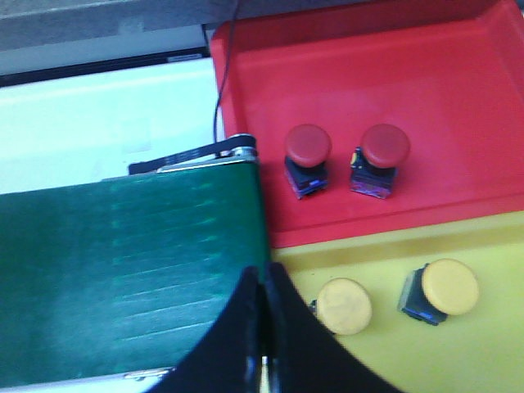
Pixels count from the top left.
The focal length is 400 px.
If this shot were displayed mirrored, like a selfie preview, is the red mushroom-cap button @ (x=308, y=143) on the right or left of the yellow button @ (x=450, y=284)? Right.
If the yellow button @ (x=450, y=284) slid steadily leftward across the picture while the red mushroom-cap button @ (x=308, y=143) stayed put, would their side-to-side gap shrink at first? Yes.
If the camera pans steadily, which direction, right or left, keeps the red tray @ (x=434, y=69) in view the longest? Right.
